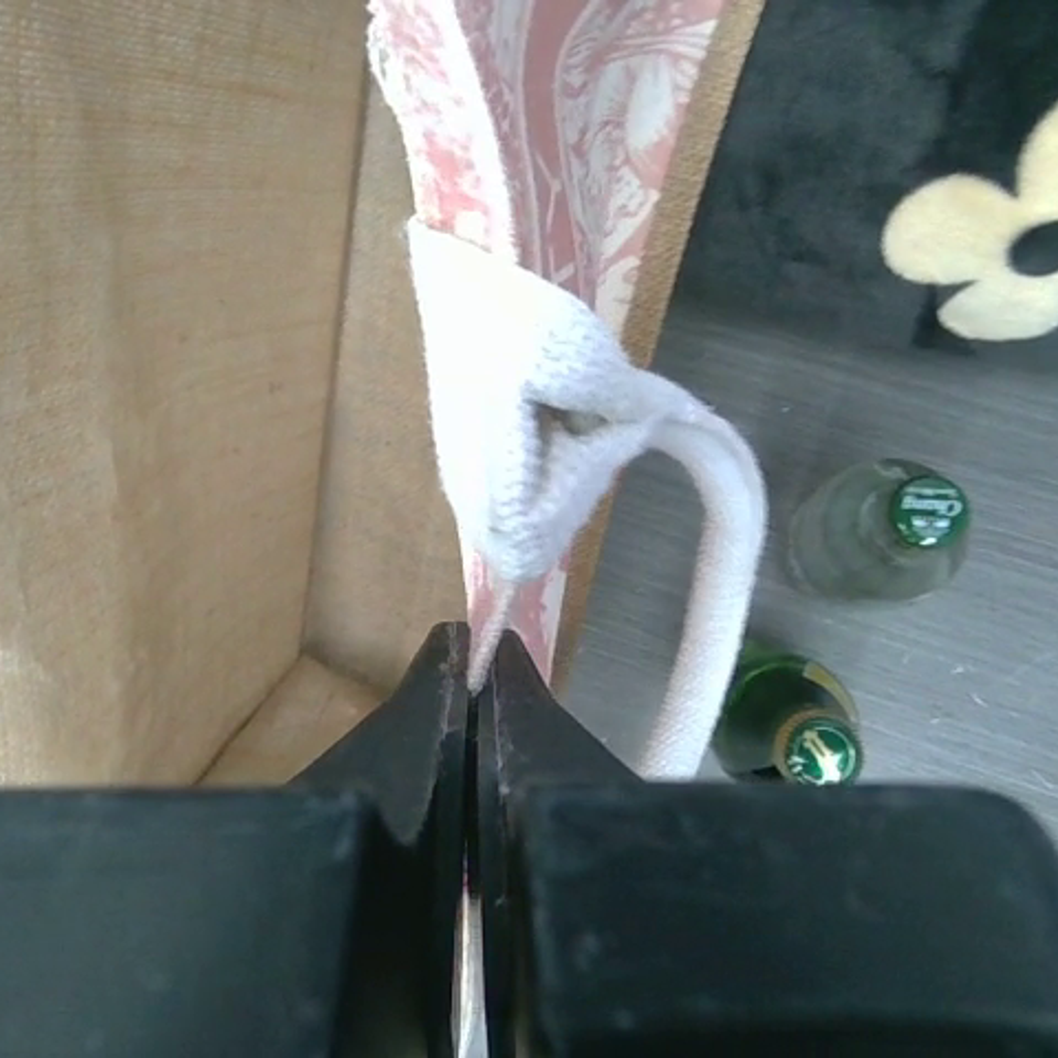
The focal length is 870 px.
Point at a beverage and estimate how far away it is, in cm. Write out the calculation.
Location: (882, 530)
Edge pixels: (876, 597), (882, 461)
Apparent span = sqrt((882 - 876)^2 + (597 - 461)^2) = 136 px
Physical span: about 5.6 cm
Distance = focal length * physical span / apparent span = 870 * 5.6 / 136 = 35.8 cm
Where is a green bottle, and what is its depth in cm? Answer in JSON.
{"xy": [790, 721], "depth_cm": 30.1}
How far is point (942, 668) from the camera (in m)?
0.451
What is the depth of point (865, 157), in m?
0.292
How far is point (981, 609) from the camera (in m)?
0.450
